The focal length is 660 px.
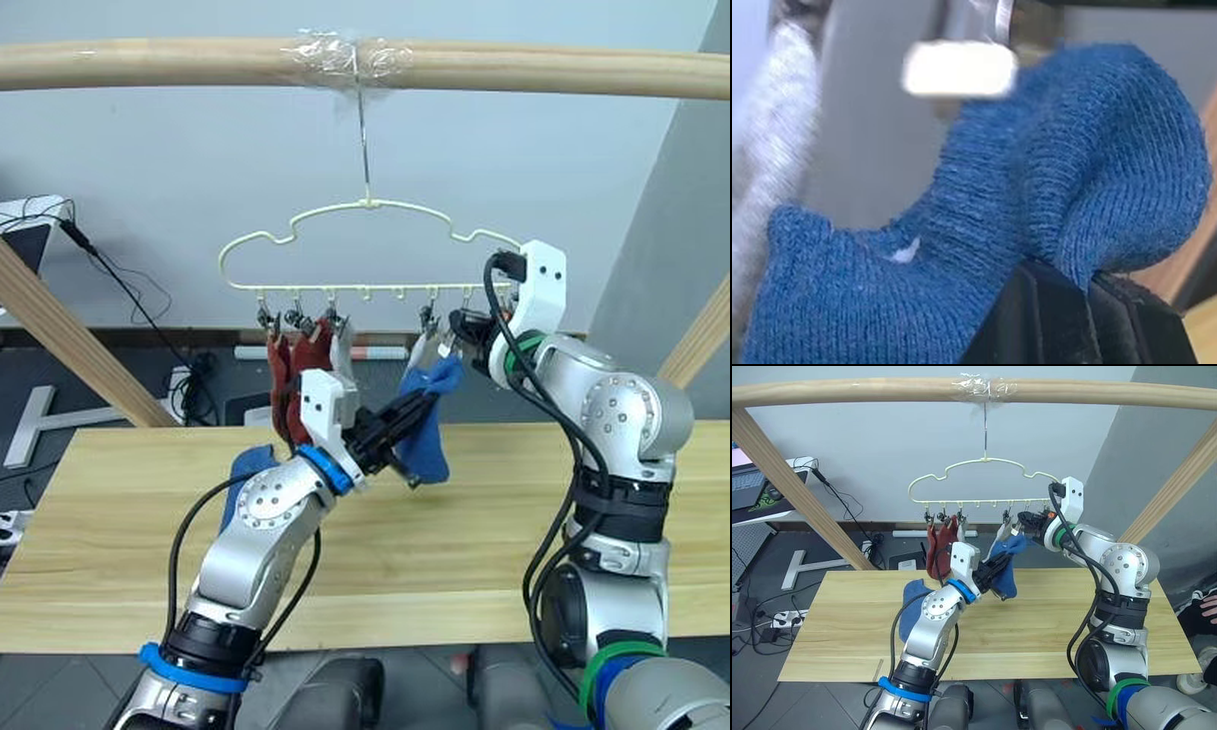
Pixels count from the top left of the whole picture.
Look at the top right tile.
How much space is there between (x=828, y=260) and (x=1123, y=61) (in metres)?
0.055

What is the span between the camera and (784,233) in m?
0.098

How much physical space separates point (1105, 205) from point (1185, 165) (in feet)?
0.049

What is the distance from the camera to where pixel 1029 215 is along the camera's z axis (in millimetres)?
99

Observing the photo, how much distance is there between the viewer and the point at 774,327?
0.086 metres

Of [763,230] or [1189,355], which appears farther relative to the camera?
[763,230]

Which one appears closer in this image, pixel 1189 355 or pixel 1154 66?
pixel 1189 355

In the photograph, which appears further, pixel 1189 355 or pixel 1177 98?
pixel 1177 98

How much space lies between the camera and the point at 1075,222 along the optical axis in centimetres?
9.9

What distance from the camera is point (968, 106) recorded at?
119 millimetres

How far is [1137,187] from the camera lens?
10.1 centimetres

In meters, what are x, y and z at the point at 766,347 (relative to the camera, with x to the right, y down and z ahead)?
(-0.027, 0.022, 0.085)

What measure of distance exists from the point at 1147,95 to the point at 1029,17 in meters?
0.028

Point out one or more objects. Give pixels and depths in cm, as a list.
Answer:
- blue sock (894, 351): 8.9 cm

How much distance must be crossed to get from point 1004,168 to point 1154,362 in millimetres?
42

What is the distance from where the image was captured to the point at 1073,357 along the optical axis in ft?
0.224

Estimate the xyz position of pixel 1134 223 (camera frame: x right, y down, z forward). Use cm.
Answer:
(2.4, 0.6, 10.0)

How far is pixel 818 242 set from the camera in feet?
0.325
